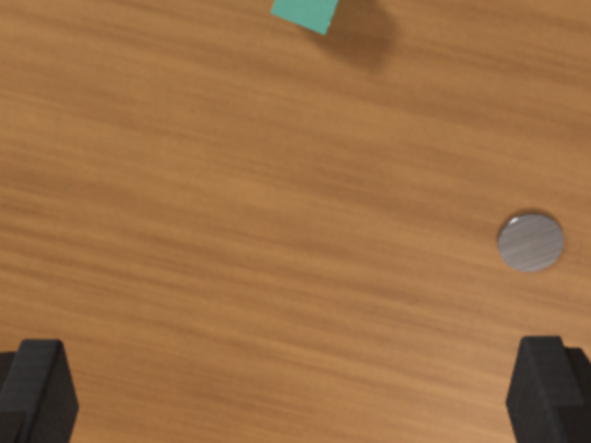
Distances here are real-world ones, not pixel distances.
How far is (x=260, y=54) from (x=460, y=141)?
82 millimetres

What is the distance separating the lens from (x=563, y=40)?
0.886ft

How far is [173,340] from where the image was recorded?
0.34 m

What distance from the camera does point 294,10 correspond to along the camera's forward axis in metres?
0.26

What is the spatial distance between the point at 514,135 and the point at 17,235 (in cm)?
20.5

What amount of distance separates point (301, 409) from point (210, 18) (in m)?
0.18

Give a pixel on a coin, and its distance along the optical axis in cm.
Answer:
[531,242], 30.2 cm

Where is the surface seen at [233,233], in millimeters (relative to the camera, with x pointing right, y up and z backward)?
(-25, -5, -314)

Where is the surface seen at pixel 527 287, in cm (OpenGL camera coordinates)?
(9.5, -2.7, -31.3)

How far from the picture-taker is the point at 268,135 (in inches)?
11.62

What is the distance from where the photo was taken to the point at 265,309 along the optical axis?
1.077 feet

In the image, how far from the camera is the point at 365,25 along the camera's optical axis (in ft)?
0.90

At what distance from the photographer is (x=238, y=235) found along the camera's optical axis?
31.4 centimetres

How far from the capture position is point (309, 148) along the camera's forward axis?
29.6cm
